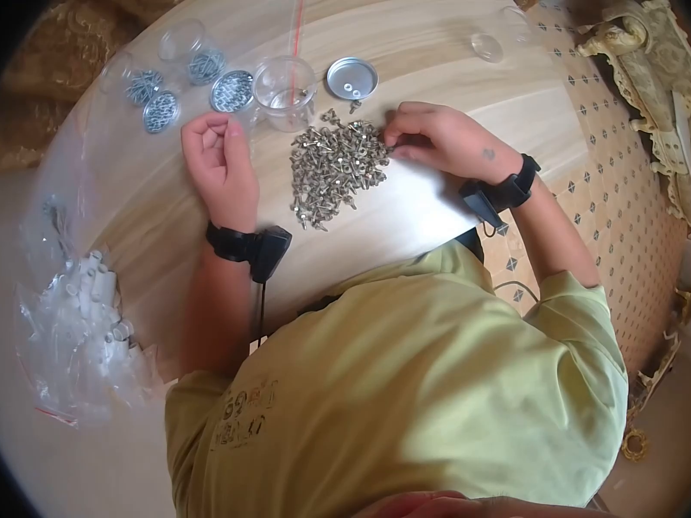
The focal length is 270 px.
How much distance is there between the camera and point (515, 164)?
0.775ft

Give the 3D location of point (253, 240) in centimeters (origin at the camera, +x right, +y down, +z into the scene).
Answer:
(-10.8, -2.2, 30.0)

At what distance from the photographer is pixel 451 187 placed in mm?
337

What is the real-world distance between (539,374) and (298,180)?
12.75 inches

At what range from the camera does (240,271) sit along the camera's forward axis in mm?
307

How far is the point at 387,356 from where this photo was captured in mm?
193

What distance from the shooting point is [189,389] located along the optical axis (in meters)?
0.270

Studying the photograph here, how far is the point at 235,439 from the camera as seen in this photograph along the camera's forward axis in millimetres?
173

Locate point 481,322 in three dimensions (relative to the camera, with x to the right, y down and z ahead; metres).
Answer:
(0.109, 0.051, 0.189)

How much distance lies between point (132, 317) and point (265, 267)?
0.961 feet

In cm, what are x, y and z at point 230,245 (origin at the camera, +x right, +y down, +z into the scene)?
(-13.2, -1.5, 28.5)

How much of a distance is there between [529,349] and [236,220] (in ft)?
1.006

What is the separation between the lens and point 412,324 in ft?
0.686

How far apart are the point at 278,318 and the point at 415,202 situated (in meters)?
0.251

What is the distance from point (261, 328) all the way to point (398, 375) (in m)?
0.229

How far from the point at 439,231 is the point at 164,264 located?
40.9 centimetres

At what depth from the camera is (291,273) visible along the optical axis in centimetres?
35.1

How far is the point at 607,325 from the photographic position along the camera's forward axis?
183 mm
